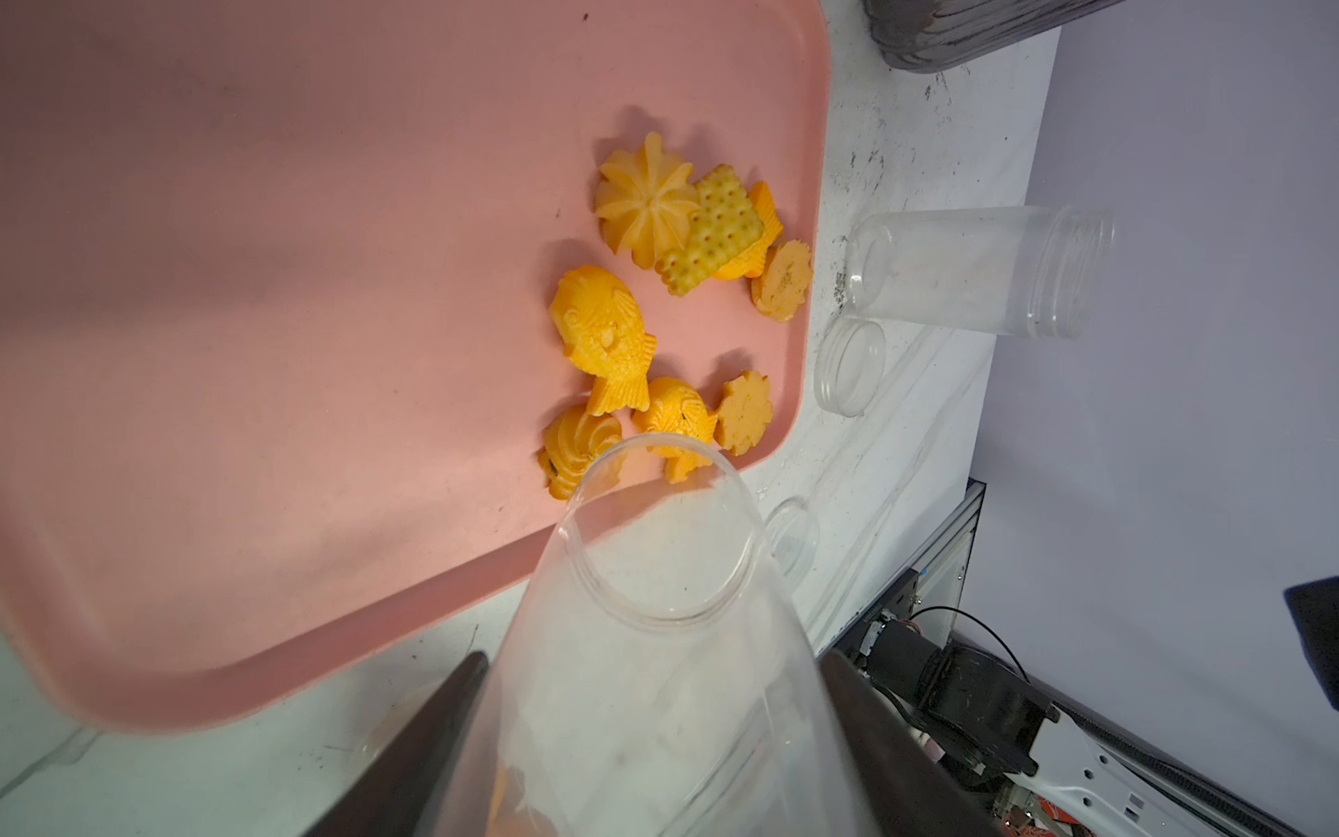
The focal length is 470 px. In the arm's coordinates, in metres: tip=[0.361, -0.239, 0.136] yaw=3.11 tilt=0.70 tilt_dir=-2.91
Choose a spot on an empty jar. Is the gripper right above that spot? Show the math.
Empty jar: pixel (978, 267)
Going straight down, the gripper lands at: (470, 480)
Error right in the image ≈ 0.255 m
Error up in the image ≈ 0.072 m
Image right, in the arm's axes = (cos(yaw), sin(yaw)) = (cos(3.11), sin(3.11)) = (-1.000, 0.032)
Image up, in the arm's axes = (-sin(yaw), cos(yaw)) = (-0.032, -1.000)
Move = error right · image right + error up · image up = 0.255 · (-1.000, 0.032) + 0.072 · (-0.032, -1.000) = (-0.257, -0.064) m
New position = tip + move = (0.361, -0.239) + (-0.257, -0.064) = (0.104, -0.303) m
Length of the move = √((-0.257)² + (-0.064)²) = 0.265 m
Lined up (within 0.02 m)? 0.265 ≥ 0.02, so no
